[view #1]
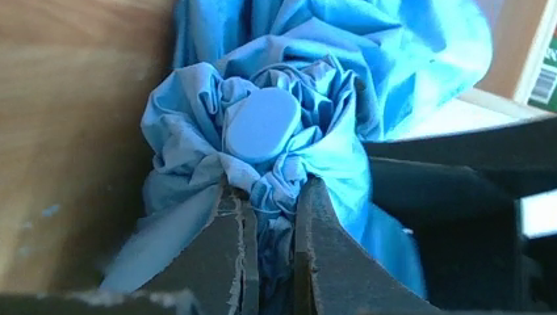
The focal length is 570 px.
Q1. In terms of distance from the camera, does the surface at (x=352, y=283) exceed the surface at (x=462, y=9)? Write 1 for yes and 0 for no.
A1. 0

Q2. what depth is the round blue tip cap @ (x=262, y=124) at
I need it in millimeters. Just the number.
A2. 137

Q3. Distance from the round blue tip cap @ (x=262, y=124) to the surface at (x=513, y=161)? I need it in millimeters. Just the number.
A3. 88

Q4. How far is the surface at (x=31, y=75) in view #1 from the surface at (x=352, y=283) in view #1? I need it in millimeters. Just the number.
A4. 88

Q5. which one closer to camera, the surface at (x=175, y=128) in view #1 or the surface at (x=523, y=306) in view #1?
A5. surface at (x=175, y=128) in view #1

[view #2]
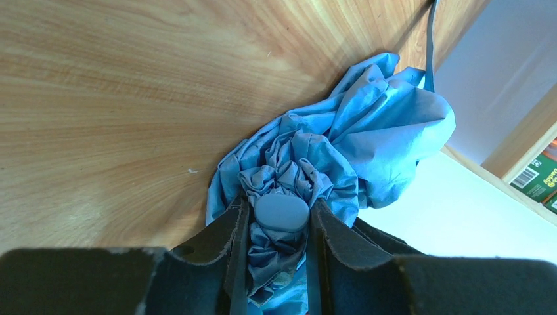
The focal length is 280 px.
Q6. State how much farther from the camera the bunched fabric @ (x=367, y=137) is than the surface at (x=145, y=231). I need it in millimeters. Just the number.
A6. 39

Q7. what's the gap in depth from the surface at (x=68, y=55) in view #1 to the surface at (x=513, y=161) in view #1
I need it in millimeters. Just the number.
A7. 39

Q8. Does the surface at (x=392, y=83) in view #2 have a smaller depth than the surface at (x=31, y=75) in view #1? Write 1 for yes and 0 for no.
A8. 0

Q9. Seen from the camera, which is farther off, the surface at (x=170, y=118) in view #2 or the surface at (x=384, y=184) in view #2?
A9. surface at (x=384, y=184) in view #2

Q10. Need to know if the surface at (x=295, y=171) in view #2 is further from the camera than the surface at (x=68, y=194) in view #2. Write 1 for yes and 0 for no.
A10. 1

